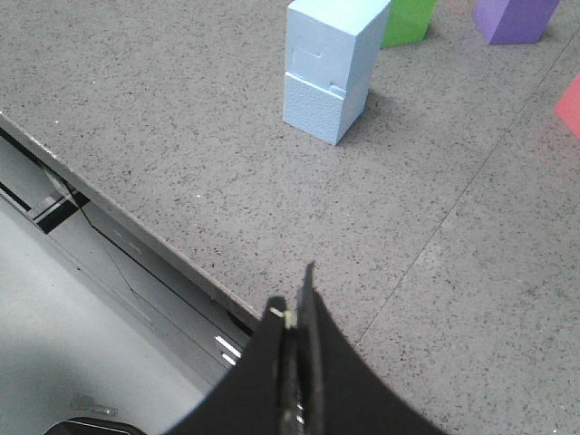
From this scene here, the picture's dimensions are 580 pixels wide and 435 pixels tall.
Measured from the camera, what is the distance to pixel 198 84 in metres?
0.463

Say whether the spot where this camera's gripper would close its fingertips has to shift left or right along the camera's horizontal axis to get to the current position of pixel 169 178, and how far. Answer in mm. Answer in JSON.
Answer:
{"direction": "left", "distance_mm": 107}

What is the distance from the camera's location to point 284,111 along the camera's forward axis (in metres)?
0.429

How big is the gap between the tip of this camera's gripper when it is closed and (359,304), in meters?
0.231

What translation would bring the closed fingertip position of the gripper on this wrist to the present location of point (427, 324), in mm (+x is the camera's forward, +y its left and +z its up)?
(214, -100, -55)

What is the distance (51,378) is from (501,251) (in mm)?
1138

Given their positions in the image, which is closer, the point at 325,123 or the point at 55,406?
the point at 325,123

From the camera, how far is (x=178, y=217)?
373 mm

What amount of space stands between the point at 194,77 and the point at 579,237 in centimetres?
39.0

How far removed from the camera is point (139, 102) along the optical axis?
445mm

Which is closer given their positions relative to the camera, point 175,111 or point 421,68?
point 175,111

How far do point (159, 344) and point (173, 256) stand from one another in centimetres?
90.1

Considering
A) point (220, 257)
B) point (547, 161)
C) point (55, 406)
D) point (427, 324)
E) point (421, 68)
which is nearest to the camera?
point (427, 324)

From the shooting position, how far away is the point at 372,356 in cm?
31.6

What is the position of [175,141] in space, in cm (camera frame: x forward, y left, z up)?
(41.8, 10.5, 6.1)

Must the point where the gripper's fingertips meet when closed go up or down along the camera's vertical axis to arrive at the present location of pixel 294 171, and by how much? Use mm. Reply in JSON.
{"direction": "up", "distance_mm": 64}

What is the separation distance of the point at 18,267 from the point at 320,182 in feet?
3.929

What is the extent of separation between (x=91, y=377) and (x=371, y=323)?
1025 mm

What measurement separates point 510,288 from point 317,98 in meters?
0.220

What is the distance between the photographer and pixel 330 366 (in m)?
0.080

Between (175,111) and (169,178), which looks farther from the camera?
(175,111)

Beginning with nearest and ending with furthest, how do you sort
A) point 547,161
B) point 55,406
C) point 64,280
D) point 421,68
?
point 547,161 < point 421,68 < point 55,406 < point 64,280

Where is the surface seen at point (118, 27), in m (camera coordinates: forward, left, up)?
(0.508, 0.191, 0.202)

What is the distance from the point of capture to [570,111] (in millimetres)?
445

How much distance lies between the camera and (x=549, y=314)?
0.339 meters

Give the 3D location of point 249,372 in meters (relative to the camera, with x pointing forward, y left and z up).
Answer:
(0.078, 0.007, -0.029)

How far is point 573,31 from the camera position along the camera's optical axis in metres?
0.544
